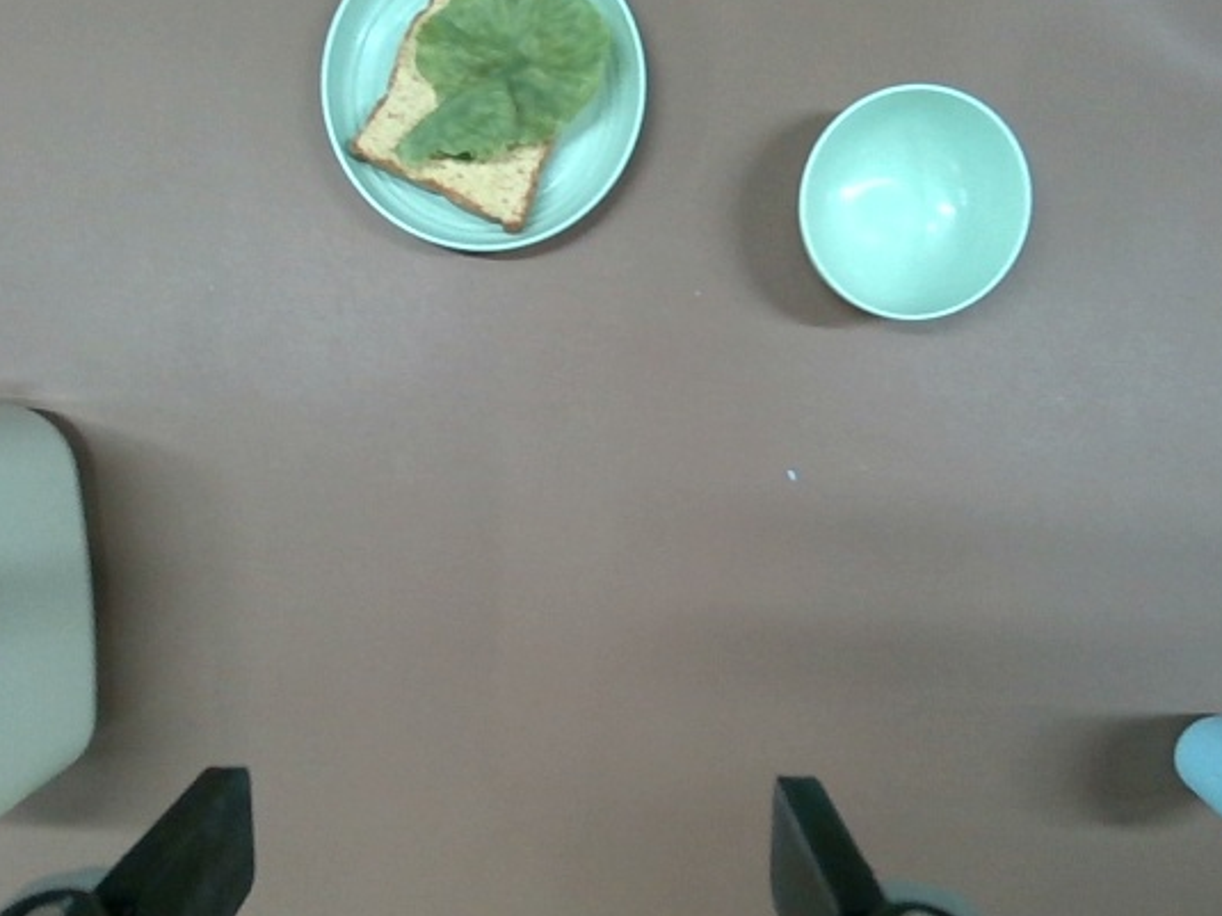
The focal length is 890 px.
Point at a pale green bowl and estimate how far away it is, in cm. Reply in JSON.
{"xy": [914, 188], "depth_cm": 55.4}
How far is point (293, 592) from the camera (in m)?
0.600
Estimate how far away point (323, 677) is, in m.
0.606
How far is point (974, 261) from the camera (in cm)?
53.9
